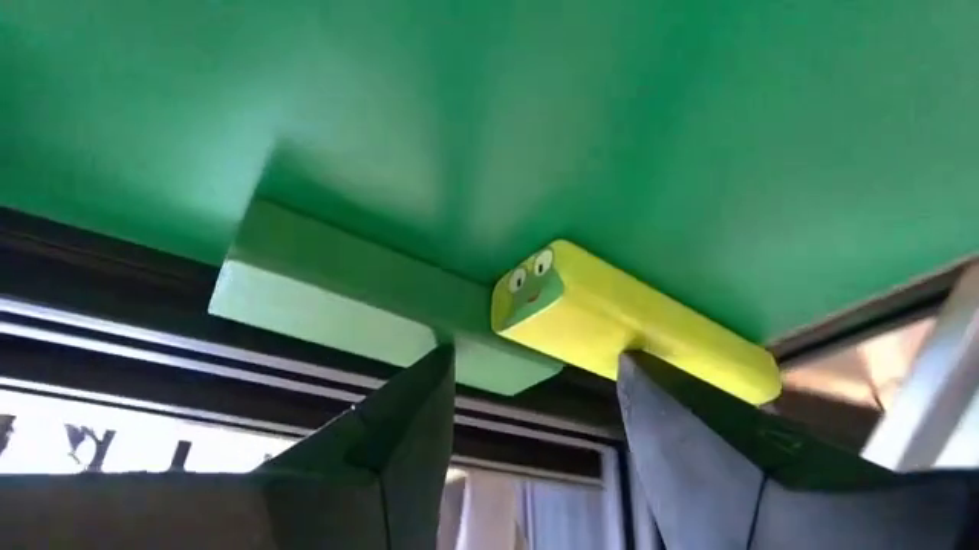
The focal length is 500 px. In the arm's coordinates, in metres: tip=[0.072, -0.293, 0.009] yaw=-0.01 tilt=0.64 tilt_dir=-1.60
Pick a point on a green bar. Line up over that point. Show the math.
Green bar: at (369, 303)
Spot straight below the gripper: (539, 354)
Gap right in the image ~ -0.034 m
Gap up in the image ~ 0.019 m
Image right, in the arm's axes = (cos(yaw), sin(yaw)) = (cos(-0.01), sin(-0.01)) = (1.000, -0.010)
Image up, in the arm's axes = (-sin(yaw), cos(yaw)) = (0.010, 1.000)
Move = gap right * image right + gap up * image up = -0.034 * (1.000, -0.010) + 0.019 * (0.010, 1.000) = (-0.034, 0.019) m
New position = tip + move = (0.072, -0.293) + (-0.034, 0.019) = (0.038, -0.274) m
Length of the move = sqrt((-0.034)**2 + 0.019**2) = 0.039 m
Lined up already (within 0.02 m)? 0.039 >= 0.02, so no
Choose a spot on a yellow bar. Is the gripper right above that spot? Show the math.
Yellow bar: at (630, 323)
Spot straight below the gripper: (539, 354)
Gap right in the image ~ 0.018 m
Gap up in the image ~ 0.012 m
Image right, in the arm's axes = (cos(yaw), sin(yaw)) = (cos(-0.01), sin(-0.01)) = (1.000, -0.010)
Image up, in the arm's axes = (-sin(yaw), cos(yaw)) = (0.010, 1.000)
Move = gap right * image right + gap up * image up = 0.018 * (1.000, -0.010) + 0.012 * (0.010, 1.000) = (0.018, 0.012) m
New position = tip + move = (0.072, -0.293) + (0.018, 0.012) = (0.090, -0.281) m
Length of the move = sqrt(0.018**2 + 0.012**2) = 0.022 m
Lined up (within 0.02 m)? 0.022 >= 0.02, so no
